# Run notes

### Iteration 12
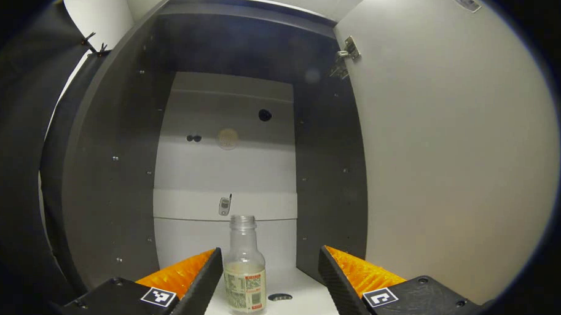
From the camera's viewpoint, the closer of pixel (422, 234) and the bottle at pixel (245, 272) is pixel (422, 234).
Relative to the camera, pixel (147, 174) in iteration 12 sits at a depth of 0.333 m.

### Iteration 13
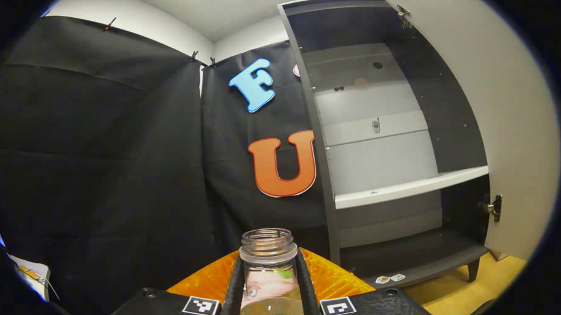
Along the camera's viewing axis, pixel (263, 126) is 0.895 m out.

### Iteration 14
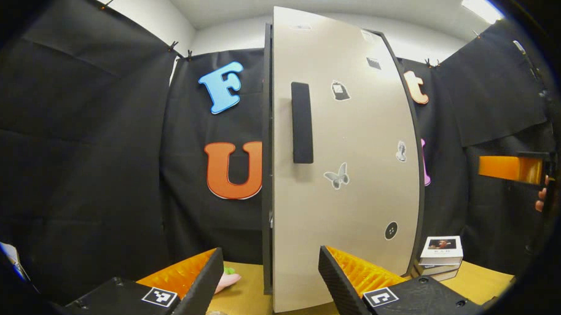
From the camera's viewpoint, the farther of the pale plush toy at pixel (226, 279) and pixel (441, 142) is pixel (441, 142).
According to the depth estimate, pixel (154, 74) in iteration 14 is 0.790 m from the camera.
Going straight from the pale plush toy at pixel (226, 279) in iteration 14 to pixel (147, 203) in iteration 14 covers 0.531 m.
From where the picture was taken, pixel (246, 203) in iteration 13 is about 0.818 m away.
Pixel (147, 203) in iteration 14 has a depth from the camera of 0.715 m.
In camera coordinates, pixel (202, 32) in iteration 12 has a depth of 0.293 m.
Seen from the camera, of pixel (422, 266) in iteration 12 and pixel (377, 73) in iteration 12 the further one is pixel (377, 73) in iteration 12.
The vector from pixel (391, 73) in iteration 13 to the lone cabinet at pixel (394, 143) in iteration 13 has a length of 0.294 m.
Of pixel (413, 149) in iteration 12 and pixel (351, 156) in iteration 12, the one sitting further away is pixel (351, 156) in iteration 12.
